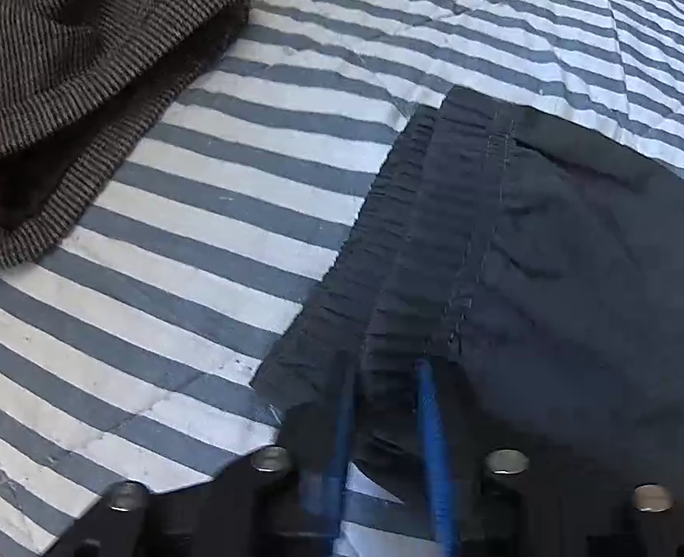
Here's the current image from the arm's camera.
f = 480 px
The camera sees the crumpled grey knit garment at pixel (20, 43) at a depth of 14.9 cm.
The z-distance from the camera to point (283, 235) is 16.1 cm.
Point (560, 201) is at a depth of 15.7 cm.
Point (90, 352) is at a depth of 14.4 cm.
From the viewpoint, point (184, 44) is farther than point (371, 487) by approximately 5.3 cm.
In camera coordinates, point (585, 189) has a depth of 16.5 cm.
